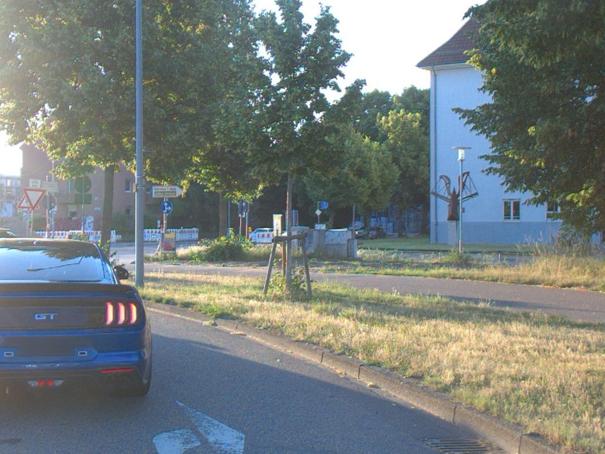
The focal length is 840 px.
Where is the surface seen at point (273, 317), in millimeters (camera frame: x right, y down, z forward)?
(-474, 1359, 13252)

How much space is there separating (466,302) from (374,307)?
2.30 m

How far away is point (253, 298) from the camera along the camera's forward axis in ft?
54.7

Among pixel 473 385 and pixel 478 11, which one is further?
pixel 478 11

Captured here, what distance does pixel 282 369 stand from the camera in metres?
9.55

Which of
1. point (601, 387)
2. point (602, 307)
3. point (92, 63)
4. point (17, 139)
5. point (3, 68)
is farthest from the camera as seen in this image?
point (17, 139)

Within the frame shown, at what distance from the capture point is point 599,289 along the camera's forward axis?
18.2 metres

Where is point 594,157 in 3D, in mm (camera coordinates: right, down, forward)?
(6798, -1554, 20130)

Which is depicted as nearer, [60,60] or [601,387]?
[601,387]

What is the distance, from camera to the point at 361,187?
2824 inches

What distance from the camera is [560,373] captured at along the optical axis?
8.49 metres

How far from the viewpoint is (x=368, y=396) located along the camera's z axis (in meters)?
8.09

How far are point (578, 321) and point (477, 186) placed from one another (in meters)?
43.6

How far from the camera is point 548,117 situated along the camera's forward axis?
22.0 meters

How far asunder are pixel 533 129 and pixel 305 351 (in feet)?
39.4

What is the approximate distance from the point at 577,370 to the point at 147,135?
15382 millimetres

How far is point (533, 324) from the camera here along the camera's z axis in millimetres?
12736

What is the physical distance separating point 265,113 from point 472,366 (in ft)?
26.8

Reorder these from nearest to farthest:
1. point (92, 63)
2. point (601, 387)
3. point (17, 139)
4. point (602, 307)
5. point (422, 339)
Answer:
1. point (601, 387)
2. point (422, 339)
3. point (602, 307)
4. point (92, 63)
5. point (17, 139)

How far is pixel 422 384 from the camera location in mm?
8198

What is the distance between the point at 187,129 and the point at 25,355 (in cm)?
1620

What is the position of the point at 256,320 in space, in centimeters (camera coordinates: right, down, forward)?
(-72, 140, 1314)

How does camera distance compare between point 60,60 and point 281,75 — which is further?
point 60,60
